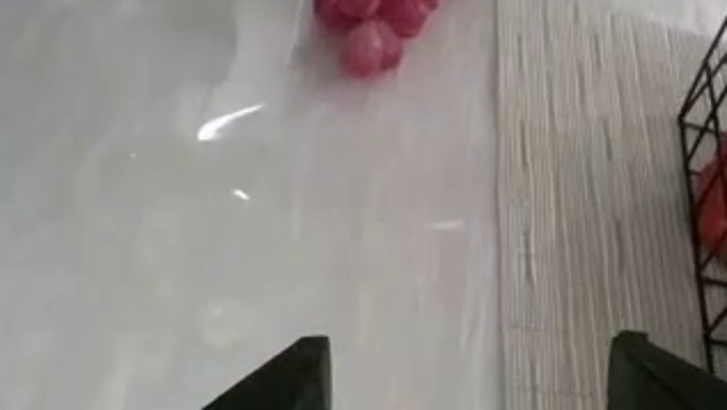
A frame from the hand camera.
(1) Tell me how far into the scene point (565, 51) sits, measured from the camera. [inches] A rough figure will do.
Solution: 14 inches
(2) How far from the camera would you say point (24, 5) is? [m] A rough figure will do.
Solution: 0.32 meters
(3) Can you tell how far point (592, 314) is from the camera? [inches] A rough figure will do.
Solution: 11 inches
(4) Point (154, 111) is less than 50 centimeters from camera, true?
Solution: yep
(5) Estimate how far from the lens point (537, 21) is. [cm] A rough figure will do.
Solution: 37 centimeters
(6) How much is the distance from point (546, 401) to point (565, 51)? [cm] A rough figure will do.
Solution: 18 centimeters
